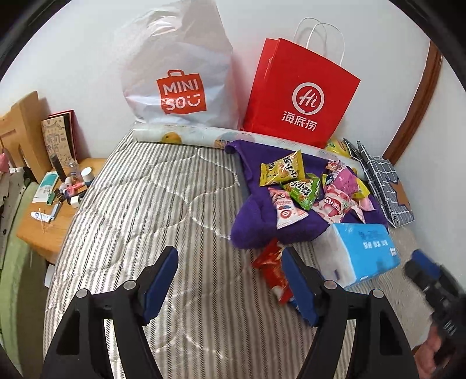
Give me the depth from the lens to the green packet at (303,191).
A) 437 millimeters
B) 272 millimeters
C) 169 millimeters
B
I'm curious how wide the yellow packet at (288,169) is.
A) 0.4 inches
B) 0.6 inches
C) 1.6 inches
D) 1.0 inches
C
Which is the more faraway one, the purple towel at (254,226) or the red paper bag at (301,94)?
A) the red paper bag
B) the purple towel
A
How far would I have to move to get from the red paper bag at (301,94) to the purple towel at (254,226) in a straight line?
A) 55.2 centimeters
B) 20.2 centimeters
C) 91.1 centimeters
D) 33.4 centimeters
D
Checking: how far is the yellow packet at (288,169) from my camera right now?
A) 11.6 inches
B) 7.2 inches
A
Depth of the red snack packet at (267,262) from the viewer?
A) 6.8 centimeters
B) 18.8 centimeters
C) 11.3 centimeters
B
